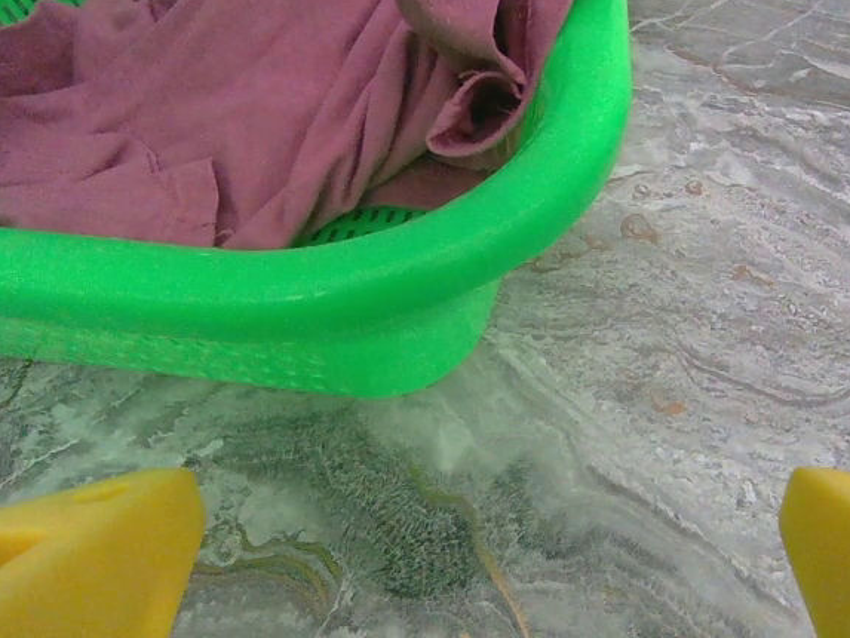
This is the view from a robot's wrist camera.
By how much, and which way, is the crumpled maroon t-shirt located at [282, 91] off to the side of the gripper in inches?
left: 3.0 inches

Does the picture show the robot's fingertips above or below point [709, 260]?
below

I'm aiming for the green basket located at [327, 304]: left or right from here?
left

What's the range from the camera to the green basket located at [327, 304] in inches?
3.4 inches

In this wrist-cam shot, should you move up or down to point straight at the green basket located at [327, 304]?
up

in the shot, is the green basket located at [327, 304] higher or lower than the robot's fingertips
higher

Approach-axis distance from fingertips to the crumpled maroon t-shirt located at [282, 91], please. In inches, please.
6.0 inches

